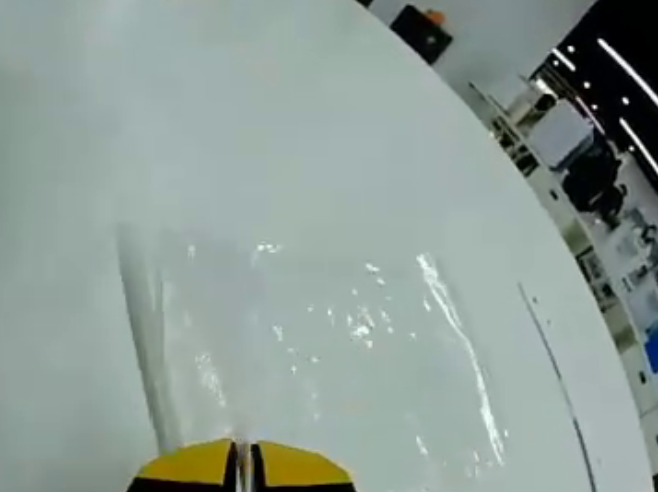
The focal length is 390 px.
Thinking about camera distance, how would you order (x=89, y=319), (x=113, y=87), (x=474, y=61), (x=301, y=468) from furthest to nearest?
(x=474, y=61) → (x=113, y=87) → (x=89, y=319) → (x=301, y=468)

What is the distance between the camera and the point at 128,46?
242 mm

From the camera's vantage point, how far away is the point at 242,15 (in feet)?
1.368

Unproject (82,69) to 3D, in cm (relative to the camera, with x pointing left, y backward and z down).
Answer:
(15.5, -19.8, -11.9)

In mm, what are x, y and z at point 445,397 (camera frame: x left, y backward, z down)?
(-80, -236, 97)

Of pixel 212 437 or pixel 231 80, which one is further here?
pixel 231 80

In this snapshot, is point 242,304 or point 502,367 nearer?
point 242,304

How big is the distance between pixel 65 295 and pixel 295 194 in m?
0.161

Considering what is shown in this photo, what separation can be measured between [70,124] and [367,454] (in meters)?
0.233

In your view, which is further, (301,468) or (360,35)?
(360,35)

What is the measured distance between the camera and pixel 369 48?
0.700 m

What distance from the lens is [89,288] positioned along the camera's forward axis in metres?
0.133

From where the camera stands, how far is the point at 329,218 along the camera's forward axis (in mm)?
261

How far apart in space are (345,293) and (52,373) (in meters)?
0.163

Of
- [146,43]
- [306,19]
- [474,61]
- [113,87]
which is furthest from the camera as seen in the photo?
[474,61]

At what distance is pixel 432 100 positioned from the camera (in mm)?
733

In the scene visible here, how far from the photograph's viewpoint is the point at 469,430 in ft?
0.770

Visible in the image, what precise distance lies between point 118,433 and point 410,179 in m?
0.351

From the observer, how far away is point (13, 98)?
152mm

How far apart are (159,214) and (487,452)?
10.41 inches

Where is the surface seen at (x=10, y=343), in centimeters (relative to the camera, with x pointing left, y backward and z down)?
(11.0, -10.0, 3.6)

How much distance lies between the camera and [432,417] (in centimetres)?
21.8

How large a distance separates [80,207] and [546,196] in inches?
85.44
